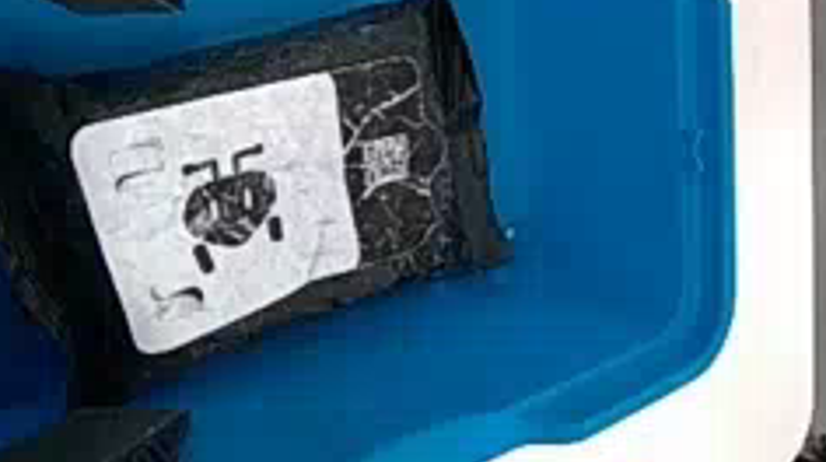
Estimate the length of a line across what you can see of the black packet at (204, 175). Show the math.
Real span ~ 13.3 cm
Opposite edges: (1, 250), (474, 77)
Apparent span = sqrt((474 - 1)**2 + (250 - 77)**2) = 504 px
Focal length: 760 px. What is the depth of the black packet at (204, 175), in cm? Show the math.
Distance from the camera = focal length * real span / apparent span = 760 * 13.3 / 504 = 20.1 cm
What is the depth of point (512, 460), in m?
0.306
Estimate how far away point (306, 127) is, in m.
0.200
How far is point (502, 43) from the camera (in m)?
0.269
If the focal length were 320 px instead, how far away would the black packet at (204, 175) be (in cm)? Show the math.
Distance from the camera = focal length * real span / apparent span = 320 * 13.3 / 504 = 8.4 cm
